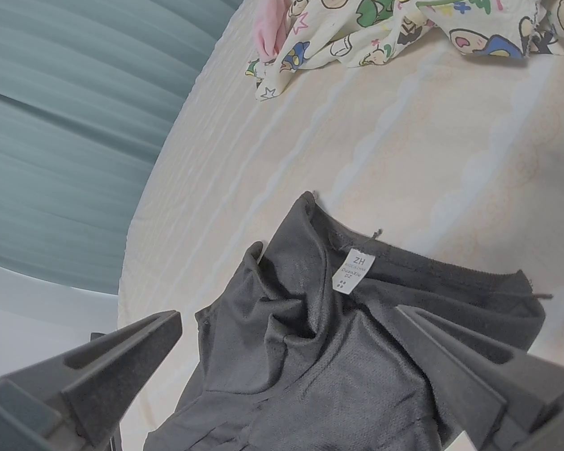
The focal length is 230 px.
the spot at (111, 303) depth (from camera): 205.8 centimeters
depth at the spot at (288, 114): 25.6 centimeters
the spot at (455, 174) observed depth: 11.4 centimeters
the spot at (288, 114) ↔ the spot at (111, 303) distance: 272.1 centimeters
